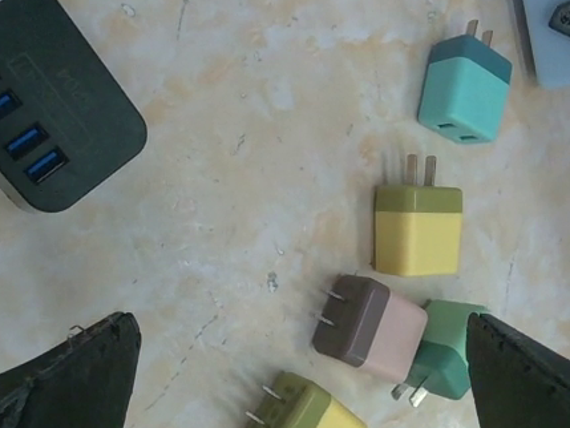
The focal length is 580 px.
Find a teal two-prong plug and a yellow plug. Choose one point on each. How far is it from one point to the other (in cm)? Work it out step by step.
Teal two-prong plug: pixel (437, 374), depth ≈ 27.7 cm
Yellow plug: pixel (417, 210), depth ≈ 27.7 cm
Gap across the image ≈ 8.0 cm
Depth gap = 27.7 - 27.7 = 0.0 cm
Total distance = sqrt(gap across the image^2 + depth gap^2) = sqrt(8.0^2 + 0.0^2) = 8.0 cm
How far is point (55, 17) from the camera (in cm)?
18.2
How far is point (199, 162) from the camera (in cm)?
24.4
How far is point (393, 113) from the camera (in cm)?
30.1
